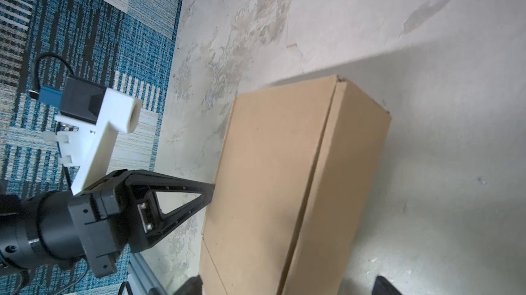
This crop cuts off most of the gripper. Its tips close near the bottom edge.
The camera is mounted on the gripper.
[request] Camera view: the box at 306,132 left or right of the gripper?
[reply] right
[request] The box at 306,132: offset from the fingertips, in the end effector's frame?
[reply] 1.3 cm right; 5.5 cm up; 4.9 cm forward
